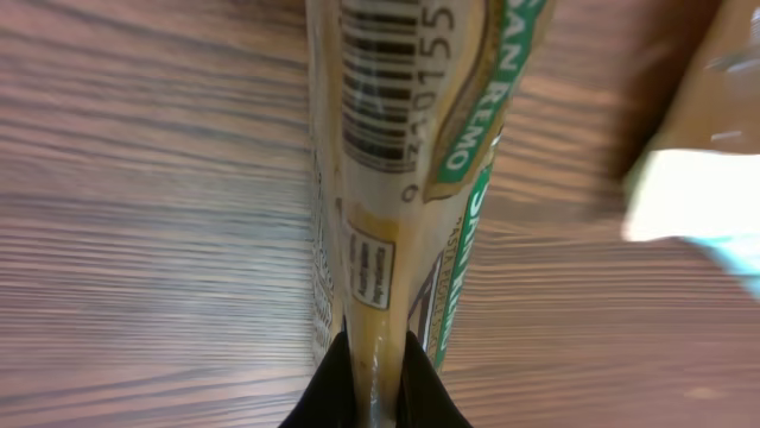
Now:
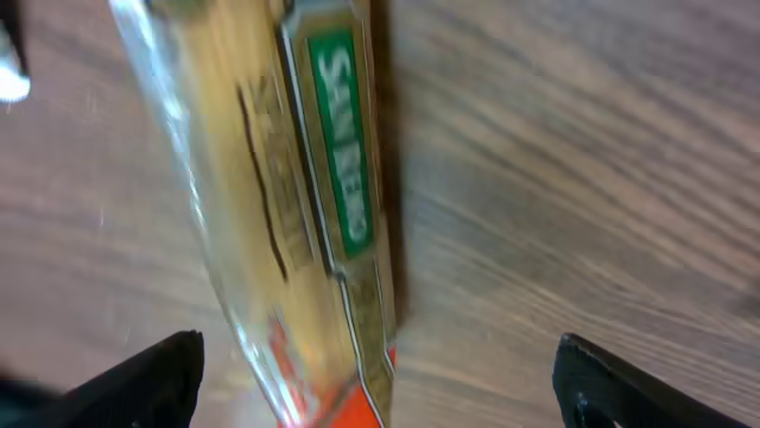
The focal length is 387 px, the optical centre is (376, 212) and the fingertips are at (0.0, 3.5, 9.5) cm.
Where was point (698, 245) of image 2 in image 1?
[534, 177]
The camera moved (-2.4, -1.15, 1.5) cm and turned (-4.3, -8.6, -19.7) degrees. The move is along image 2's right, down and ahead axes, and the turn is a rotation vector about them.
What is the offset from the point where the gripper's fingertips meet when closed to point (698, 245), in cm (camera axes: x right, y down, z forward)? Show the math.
Match in image 1: (534, 177)
Lens distortion: small
Corrected for the turn = (534, 177) rotated by (4.3, 8.6, 19.7) degrees = (615, 215)
Parallax in x = 615 - 698 = -83 px
Pixels from centre = 615 - 376 = 239 px
Depth = (focal length * move right - pixels from centre * move ahead) / parallax = (387 * (-2.4) - 239 * 1.5) / (-83) = (-928.8 - 358.5) / (-83) = -1287.3 / (-83) = 15.5 cm
Right of the camera ~ 13.1 cm
Down from the camera ~ 1.3 cm
Offset = (right, down, depth) - fingertips = (13.1, 1.3, 15.5) - (0.0, 3.5, 9.5) = (13.1, -2.2, 6.0) cm
Is that point where the fingertips would close? no
